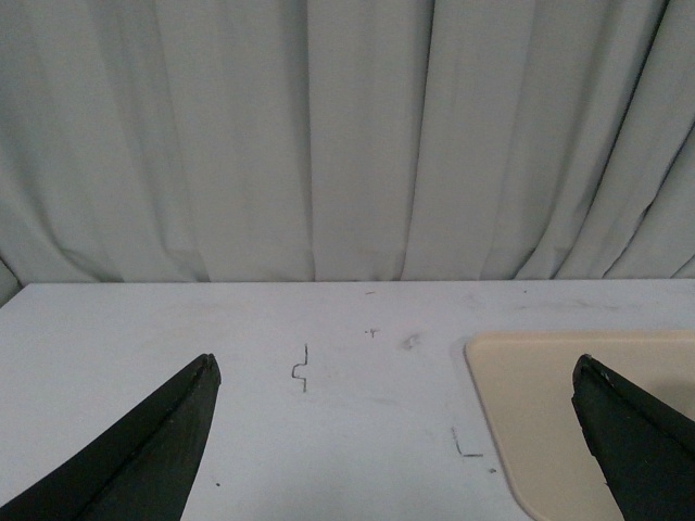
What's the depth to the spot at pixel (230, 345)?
489 mm
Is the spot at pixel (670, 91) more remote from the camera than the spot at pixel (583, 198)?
no
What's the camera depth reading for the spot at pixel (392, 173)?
488 mm
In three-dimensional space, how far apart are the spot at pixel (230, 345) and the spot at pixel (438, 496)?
269 mm
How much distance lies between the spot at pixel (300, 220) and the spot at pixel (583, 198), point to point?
344 mm
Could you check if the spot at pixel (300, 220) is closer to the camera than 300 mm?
no
